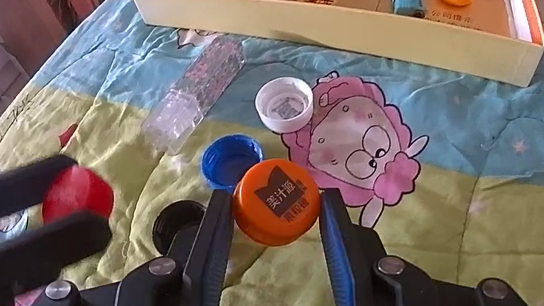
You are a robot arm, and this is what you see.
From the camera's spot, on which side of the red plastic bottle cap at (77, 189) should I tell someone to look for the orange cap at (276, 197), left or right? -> right
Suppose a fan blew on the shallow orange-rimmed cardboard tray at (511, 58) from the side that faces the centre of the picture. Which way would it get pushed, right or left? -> right
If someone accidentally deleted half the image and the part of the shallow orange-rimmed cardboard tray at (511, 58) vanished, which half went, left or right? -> right
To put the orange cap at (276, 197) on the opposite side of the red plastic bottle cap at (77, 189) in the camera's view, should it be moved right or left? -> left
